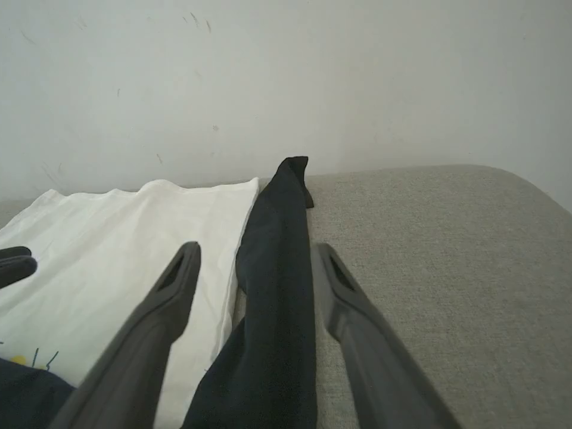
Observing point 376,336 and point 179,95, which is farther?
point 179,95

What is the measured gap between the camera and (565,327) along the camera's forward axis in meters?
0.217

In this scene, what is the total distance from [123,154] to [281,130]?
309 millimetres

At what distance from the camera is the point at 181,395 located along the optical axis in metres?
0.181

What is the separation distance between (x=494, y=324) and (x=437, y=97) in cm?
36.8

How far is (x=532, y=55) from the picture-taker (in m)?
0.428

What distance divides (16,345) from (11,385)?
0.151 feet

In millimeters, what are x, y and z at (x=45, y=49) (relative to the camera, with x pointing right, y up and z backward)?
(-383, 266, -424)

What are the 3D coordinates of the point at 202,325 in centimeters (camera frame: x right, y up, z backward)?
(-6.3, -8.4, -21.8)

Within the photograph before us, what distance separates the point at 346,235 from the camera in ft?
0.987

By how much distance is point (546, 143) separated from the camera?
511mm

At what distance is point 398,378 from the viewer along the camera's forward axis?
6.4 centimetres

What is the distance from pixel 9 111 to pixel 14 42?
0.135 metres

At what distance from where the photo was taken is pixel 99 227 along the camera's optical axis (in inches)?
13.10

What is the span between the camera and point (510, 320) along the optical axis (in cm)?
22.2

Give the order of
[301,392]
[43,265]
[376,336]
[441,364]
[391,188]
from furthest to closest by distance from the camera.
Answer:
[391,188] → [43,265] → [441,364] → [301,392] → [376,336]

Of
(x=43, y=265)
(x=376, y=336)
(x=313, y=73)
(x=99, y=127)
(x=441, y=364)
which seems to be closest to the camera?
(x=376, y=336)

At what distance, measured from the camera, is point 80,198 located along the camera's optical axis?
418mm

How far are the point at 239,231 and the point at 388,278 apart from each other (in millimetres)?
148

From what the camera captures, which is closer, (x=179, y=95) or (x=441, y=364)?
(x=441, y=364)

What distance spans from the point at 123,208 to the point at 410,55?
0.450 m

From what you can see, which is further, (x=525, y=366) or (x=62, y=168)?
(x=62, y=168)

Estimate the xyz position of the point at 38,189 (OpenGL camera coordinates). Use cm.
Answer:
(-55.0, 5.6, -59.9)
